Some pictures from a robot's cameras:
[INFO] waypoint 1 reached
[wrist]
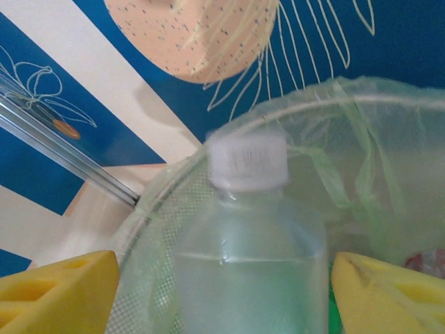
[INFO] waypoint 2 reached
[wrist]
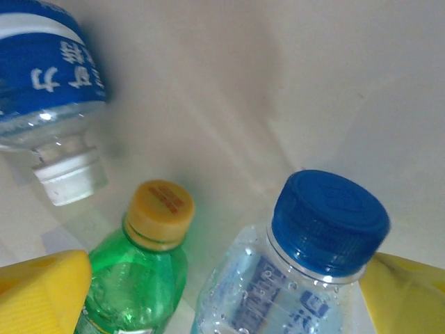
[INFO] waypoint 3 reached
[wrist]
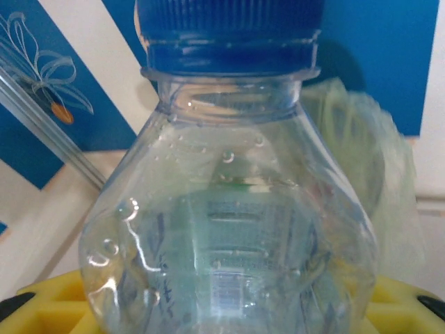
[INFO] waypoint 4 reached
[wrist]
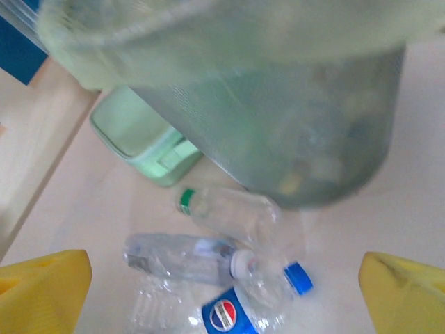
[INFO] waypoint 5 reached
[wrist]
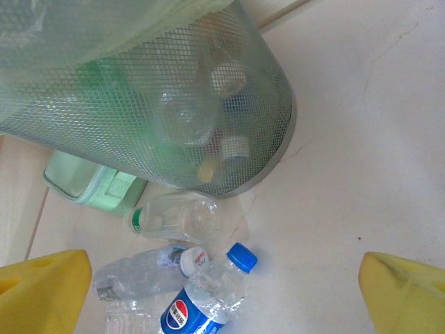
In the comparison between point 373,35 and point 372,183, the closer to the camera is point 372,183.
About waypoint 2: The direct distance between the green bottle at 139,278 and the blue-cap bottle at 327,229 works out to 9.7 cm.
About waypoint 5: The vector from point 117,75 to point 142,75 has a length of 1.6 cm.
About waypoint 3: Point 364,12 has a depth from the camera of 30.7 cm.
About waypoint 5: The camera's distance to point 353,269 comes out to 24.3 cm.
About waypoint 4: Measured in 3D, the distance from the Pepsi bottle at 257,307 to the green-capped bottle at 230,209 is 10.7 cm.
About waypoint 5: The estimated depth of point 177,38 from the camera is 17.8 cm.
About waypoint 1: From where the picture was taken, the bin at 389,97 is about 15.2 cm away.
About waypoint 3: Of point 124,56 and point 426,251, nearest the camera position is point 426,251.
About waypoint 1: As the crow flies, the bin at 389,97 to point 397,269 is 11.1 cm.
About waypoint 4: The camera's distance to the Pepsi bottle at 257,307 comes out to 26.3 cm.
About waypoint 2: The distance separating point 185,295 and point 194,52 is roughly 15.6 cm.
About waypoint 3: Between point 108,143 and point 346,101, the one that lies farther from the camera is point 108,143.
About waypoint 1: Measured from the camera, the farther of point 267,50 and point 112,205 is point 112,205.
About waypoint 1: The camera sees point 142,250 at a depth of 19.8 cm.
